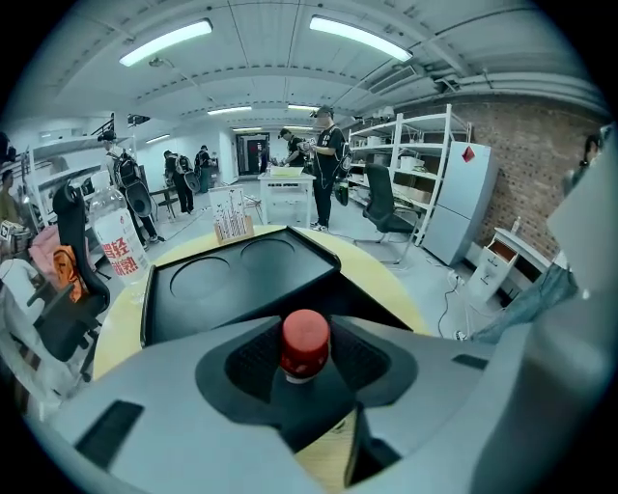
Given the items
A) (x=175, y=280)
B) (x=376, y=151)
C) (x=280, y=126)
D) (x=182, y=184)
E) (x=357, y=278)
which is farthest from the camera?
(x=280, y=126)

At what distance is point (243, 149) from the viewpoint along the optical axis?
4.840m

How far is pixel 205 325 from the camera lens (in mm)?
115

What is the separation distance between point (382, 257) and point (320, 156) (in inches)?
56.01

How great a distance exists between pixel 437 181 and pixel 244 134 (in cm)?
631.2

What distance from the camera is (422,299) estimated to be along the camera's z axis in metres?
1.102

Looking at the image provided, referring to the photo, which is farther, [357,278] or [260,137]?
[260,137]

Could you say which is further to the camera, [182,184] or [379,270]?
[182,184]

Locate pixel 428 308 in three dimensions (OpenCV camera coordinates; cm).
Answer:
(106.0, 54.6, 101.7)

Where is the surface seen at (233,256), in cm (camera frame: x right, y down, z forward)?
(-11.5, 1.5, 20.8)

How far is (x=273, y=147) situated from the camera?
4.927 meters

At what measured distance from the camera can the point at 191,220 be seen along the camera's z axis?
2.337 metres

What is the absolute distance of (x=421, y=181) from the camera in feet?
7.315

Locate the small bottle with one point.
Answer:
(306, 343)

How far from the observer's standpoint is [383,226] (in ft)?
4.275

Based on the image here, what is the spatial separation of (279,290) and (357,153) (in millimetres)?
4724

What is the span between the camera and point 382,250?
1.776 metres

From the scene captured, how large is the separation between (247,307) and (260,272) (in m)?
0.055
